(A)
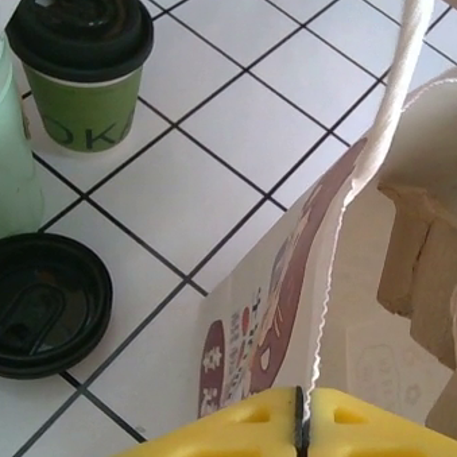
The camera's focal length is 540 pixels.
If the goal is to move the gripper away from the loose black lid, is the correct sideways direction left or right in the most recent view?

Right.

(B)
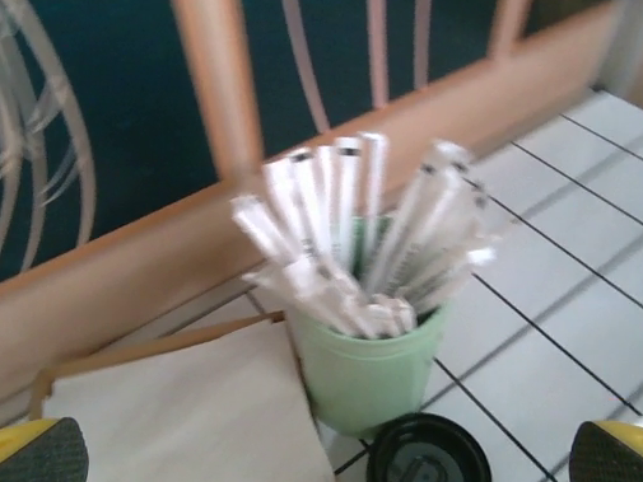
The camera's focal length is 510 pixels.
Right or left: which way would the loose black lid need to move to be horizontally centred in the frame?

Left.

